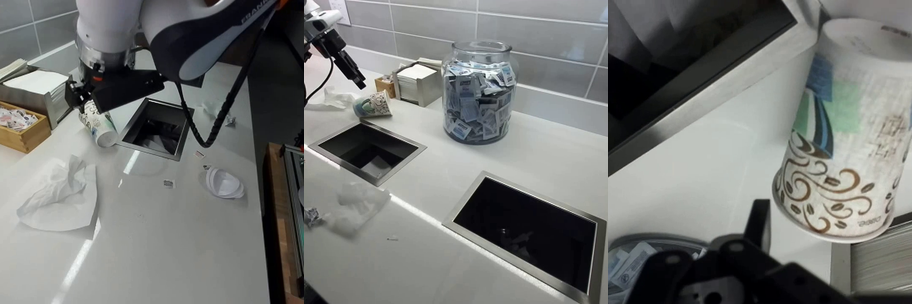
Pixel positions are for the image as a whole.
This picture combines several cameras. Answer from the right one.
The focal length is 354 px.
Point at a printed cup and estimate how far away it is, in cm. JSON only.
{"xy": [859, 121], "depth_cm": 17.4}
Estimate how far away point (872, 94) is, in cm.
16.8
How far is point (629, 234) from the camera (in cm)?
41.8
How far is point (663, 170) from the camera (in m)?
0.328
